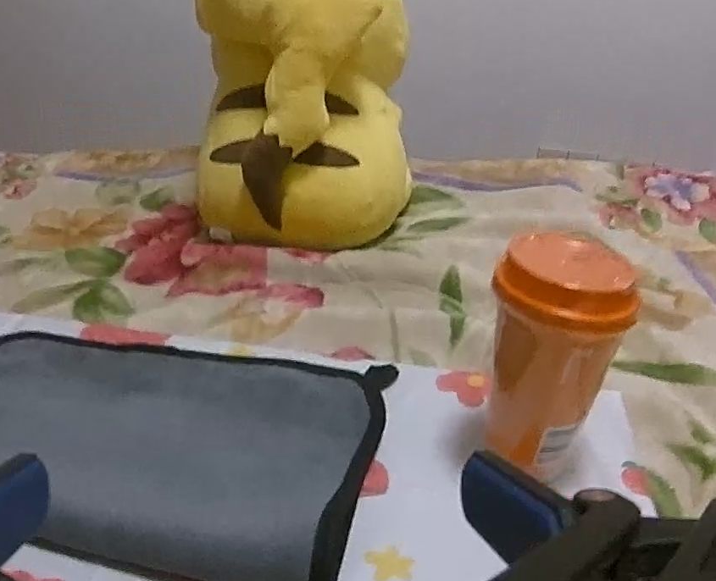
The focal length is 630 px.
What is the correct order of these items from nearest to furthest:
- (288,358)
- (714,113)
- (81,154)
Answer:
(288,358), (81,154), (714,113)

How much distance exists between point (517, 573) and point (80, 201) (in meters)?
0.845

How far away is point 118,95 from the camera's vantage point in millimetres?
1650

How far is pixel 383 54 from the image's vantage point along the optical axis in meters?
0.665

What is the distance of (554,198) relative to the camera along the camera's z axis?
0.812 meters

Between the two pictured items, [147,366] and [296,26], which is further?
[296,26]

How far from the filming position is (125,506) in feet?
0.957

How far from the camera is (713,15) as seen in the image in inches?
54.29

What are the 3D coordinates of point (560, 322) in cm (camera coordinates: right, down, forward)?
(10.0, 1.5, 29.6)

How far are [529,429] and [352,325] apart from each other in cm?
23.3

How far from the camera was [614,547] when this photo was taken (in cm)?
7.9

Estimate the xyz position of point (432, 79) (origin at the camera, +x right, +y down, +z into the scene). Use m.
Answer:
(0.206, -0.550, 1.573)

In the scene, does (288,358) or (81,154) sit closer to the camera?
(288,358)

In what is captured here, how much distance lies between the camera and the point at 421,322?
0.547m

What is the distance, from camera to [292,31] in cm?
55.6

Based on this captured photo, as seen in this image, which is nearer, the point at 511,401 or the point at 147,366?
the point at 511,401

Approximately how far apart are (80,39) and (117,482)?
1648mm

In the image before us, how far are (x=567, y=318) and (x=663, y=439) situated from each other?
0.192 metres

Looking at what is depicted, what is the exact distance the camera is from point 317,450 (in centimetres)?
35.8

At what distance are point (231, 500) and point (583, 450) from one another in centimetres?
22.8

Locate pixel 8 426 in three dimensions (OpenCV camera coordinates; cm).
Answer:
(-21.7, 8.6, 34.3)

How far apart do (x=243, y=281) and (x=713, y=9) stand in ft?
5.014

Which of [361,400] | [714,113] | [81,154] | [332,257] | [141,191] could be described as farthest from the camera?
[714,113]
